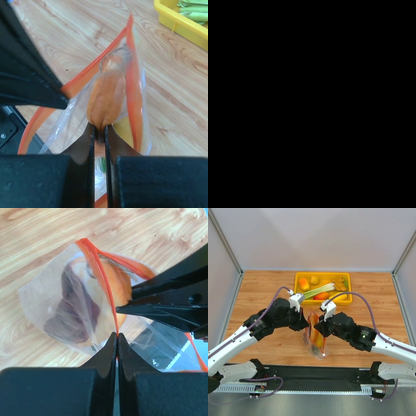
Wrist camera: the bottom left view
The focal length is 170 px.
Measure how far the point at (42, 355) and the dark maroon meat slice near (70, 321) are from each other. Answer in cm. 8.5
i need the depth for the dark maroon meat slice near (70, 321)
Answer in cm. 33.9
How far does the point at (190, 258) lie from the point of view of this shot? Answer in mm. 117
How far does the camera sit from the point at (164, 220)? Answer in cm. 47.0
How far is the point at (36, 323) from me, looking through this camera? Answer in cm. 33.9
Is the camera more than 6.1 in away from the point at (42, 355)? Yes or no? yes
